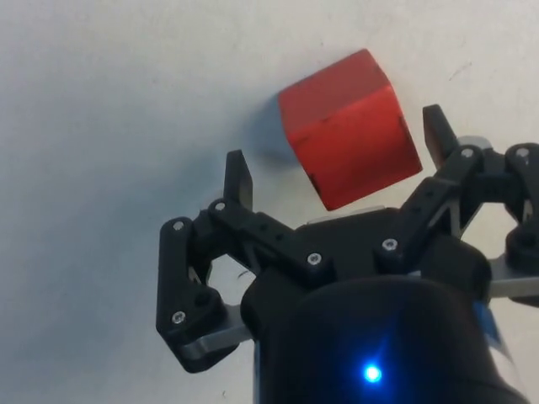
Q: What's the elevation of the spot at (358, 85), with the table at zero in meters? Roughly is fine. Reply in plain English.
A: Measured up from the table, the spot at (358, 85) is at 0.03 metres.
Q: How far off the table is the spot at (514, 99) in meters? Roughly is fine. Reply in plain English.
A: Relative to the table, the height of the spot at (514, 99) is 0.00 metres.
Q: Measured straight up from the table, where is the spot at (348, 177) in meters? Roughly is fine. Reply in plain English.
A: Relative to the table, the height of the spot at (348, 177) is 0.05 metres.
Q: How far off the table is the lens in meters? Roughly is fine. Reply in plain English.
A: The lens's height over the table is 0.25 metres.
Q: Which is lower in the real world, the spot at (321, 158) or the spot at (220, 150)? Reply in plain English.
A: Of the spot at (321, 158) and the spot at (220, 150), the spot at (220, 150) is lower.
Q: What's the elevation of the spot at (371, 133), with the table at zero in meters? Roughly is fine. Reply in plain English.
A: Measured up from the table, the spot at (371, 133) is at 0.05 metres.
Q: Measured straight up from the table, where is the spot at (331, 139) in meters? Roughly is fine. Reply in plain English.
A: Measured up from the table, the spot at (331, 139) is at 0.05 metres.
